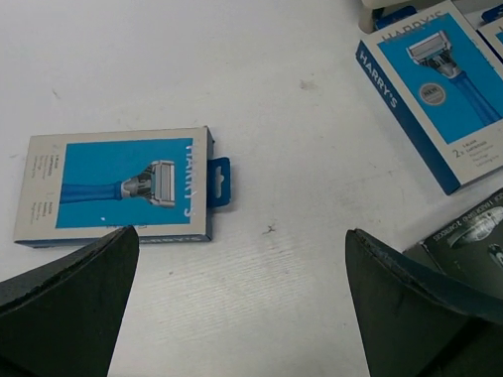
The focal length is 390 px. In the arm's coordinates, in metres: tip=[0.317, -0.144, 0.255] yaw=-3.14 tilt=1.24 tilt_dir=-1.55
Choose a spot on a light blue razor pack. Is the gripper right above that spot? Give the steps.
Light blue razor pack: at (461, 108)
Going straight down, the gripper lands at: (266, 295)
Offset right in the picture ≈ 0.195 m
Offset up in the picture ≈ 0.177 m
Picture right, in the arm's axes = (cos(yaw), sin(yaw)) = (cos(-3.14), sin(-3.14)) = (-1.000, -0.002)
Picture up, in the arm's axes = (-sin(yaw), cos(yaw)) = (0.002, -1.000)
Move = offset right * picture right + offset up * picture up = 0.195 * (-1.000, -0.002) + 0.177 * (0.002, -1.000) = (-0.195, -0.177) m
Target = tip + move = (0.317, -0.144) + (-0.195, -0.177) = (0.122, -0.321) m
Length of the move = sqrt((-0.195)^2 + (-0.177)^2) = 0.263 m
Lined up (within 0.02 m)? 0.263 >= 0.02, so no
